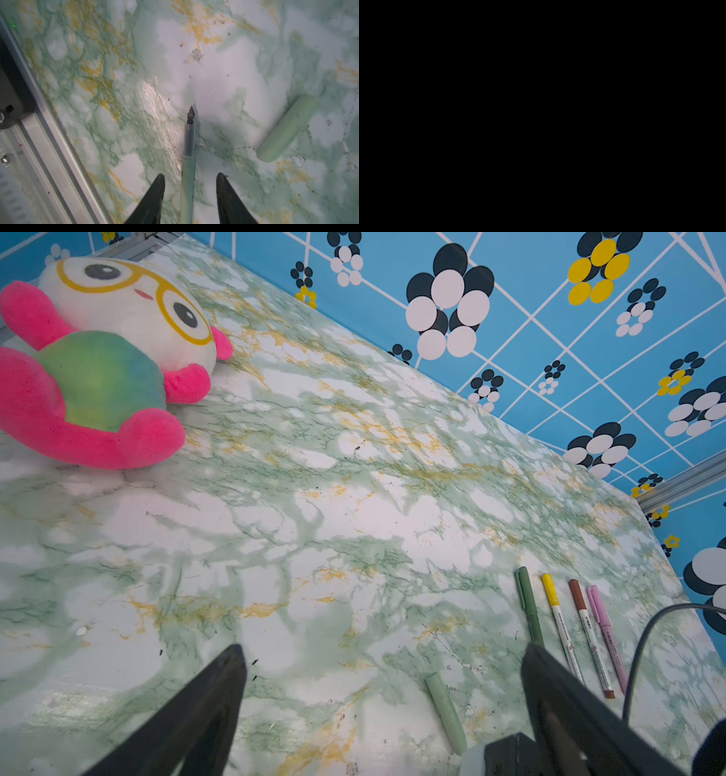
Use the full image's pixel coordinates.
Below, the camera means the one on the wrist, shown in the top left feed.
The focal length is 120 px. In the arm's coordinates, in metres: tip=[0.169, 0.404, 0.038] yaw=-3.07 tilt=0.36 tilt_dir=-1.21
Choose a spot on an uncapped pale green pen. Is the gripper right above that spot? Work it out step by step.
Uncapped pale green pen: pixel (188, 175)
Spot straight below the gripper: (190, 167)
Gap right in the picture ≈ -0.003 m
Gap up in the picture ≈ -0.008 m
Picture right, in the arm's axes = (cos(yaw), sin(yaw)) = (cos(-3.07), sin(-3.07)) = (-0.997, -0.072)
Picture up, in the arm's axes = (-sin(yaw), cos(yaw)) = (0.072, -0.997)
Move = gap right × picture right + gap up × picture up = -0.003 × (-0.997, -0.072) + (-0.008) × (0.072, -0.997) = (0.002, 0.008) m
Goal = tip + move = (0.169, 0.404) + (0.002, 0.008) = (0.171, 0.412) m
Length of the move = √(0.002² + 0.008²) = 0.008 m
Lined up (within 0.02 m)? 0.008 < 0.02, so yes
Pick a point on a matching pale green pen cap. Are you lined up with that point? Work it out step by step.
Matching pale green pen cap: pixel (287, 130)
Spot straight below the gripper: (190, 167)
Gap right in the picture ≈ 0.075 m
Gap up in the picture ≈ 0.035 m
Picture right, in the arm's axes = (cos(yaw), sin(yaw)) = (cos(-3.07), sin(-3.07)) = (-0.997, -0.072)
Picture up, in the arm's axes = (-sin(yaw), cos(yaw)) = (0.072, -0.997)
Move = gap right × picture right + gap up × picture up = 0.075 × (-0.997, -0.072) + 0.035 × (0.072, -0.997) = (-0.072, -0.040) m
Goal = tip + move = (0.169, 0.404) + (-0.072, -0.040) = (0.097, 0.364) m
Length of the move = √((-0.072)² + (-0.040)²) = 0.082 m
Lined up (within 0.02 m)? 0.082 ≥ 0.02, so no
